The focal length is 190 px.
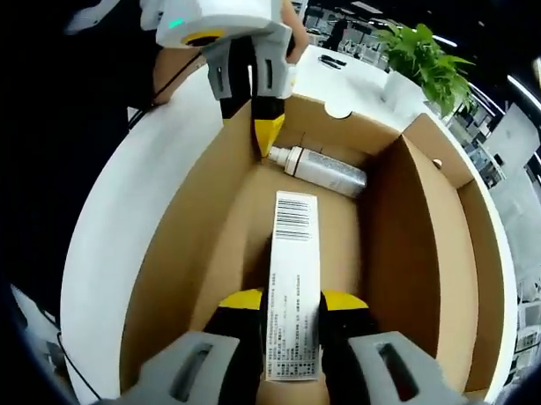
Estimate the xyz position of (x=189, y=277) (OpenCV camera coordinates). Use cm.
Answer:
(-5.7, 5.1, 11.3)

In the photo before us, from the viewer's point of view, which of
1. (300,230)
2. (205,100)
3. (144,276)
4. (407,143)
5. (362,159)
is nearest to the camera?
(144,276)

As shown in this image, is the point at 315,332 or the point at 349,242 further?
the point at 349,242

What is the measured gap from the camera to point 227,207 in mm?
164

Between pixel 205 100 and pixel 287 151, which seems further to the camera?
pixel 205 100

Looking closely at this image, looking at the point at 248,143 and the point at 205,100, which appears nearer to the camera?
the point at 248,143

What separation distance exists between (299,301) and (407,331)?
0.082 meters

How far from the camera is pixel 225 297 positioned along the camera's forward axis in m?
0.136

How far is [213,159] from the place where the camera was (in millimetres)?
115

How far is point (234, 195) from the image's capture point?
0.582 ft

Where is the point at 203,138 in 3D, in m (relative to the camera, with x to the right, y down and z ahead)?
(-0.095, -0.091, 0.242)

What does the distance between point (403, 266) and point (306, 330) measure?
0.300ft

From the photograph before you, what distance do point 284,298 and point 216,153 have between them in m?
0.097

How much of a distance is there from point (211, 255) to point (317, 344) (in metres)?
0.109

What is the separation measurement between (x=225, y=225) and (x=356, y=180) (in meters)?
0.143

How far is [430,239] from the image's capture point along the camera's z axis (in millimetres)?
90

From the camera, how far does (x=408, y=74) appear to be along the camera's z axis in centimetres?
33.3

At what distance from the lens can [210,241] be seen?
0.141 metres

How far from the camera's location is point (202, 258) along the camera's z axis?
12.9cm

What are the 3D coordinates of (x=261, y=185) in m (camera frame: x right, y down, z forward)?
(-0.010, -0.019, 0.204)

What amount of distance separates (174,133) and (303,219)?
0.244 meters

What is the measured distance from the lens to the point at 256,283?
0.145 meters

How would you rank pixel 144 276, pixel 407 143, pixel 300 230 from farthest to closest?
pixel 407 143 → pixel 300 230 → pixel 144 276
